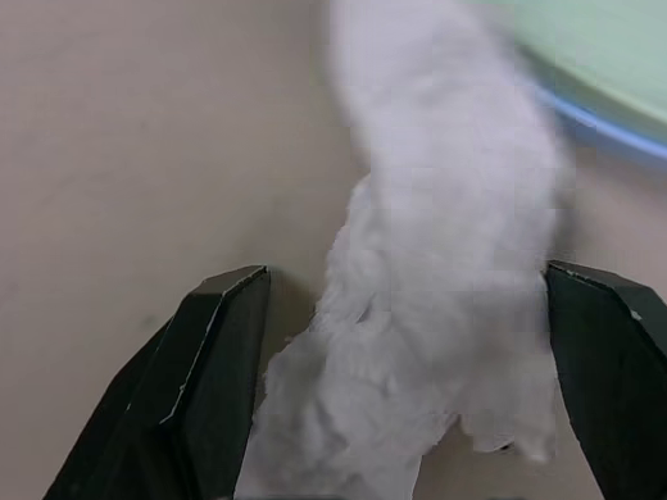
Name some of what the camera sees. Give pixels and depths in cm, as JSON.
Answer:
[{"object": "crumpled white tissue", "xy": [434, 292], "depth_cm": 8.4}]

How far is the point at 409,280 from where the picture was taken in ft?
0.278

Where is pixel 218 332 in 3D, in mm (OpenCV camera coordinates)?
(-16, 12, 72)

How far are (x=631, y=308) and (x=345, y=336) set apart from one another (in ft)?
0.145

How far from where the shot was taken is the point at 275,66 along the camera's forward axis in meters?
0.117

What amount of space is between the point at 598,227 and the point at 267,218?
74 millimetres

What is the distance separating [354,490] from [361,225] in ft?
0.148

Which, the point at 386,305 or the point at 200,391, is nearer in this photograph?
the point at 200,391

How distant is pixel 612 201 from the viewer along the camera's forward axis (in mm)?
114

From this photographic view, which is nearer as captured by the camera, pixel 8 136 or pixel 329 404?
pixel 329 404

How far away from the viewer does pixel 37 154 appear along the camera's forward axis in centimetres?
10.8

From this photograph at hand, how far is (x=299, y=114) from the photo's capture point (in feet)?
0.373

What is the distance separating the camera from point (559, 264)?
91mm

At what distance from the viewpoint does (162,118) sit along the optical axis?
113 mm

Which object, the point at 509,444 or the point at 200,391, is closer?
the point at 200,391

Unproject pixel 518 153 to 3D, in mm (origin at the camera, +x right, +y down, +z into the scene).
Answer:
(33, -17, 89)

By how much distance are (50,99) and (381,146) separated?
77mm

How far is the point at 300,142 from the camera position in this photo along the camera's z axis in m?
0.112
